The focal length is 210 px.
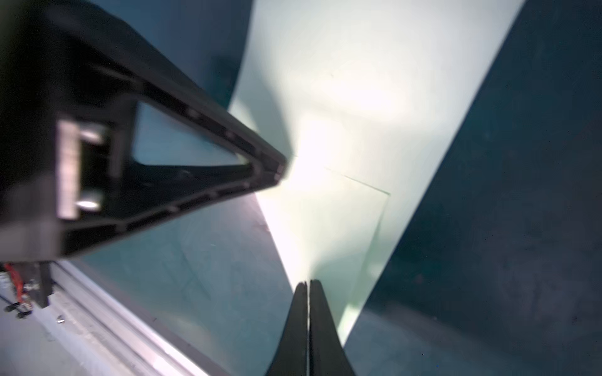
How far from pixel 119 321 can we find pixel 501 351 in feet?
0.959

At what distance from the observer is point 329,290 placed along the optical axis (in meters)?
0.113

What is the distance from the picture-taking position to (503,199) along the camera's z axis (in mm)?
78

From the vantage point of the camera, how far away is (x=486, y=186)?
7.9cm

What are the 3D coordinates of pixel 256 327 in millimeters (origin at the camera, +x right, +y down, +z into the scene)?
(-30, 93, 138)

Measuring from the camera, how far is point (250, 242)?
127mm

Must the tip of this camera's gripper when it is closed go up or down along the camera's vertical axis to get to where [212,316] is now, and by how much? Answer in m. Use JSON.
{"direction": "down", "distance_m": 0.046}

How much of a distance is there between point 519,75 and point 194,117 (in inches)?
4.34

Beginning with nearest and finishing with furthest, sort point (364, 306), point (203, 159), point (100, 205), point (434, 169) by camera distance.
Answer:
point (100, 205)
point (434, 169)
point (364, 306)
point (203, 159)

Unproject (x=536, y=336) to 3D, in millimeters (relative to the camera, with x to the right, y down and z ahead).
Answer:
(91, 59, 82)

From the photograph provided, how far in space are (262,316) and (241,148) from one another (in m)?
0.106

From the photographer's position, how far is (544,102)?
6.9cm

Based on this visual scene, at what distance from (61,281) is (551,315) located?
0.407 metres

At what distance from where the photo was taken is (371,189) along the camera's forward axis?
95 millimetres

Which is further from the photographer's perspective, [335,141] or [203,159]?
[203,159]

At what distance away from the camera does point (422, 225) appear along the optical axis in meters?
0.090

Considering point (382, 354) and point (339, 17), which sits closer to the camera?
point (339, 17)

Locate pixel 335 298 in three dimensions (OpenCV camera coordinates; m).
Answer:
(0.018, 0.061, 0.112)

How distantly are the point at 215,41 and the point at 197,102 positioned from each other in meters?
0.061

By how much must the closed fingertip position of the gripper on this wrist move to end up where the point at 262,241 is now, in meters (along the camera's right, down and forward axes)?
(-0.022, -0.014, 0.029)

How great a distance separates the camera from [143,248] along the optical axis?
0.559 ft

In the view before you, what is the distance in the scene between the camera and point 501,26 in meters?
0.069

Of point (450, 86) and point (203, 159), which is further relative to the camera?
point (203, 159)

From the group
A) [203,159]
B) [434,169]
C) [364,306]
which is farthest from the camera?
[203,159]

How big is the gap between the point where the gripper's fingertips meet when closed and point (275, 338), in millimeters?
63

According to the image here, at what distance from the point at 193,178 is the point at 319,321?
6.9 centimetres

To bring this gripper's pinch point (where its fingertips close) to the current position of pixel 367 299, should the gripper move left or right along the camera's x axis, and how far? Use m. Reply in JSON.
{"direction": "right", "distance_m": 0.034}
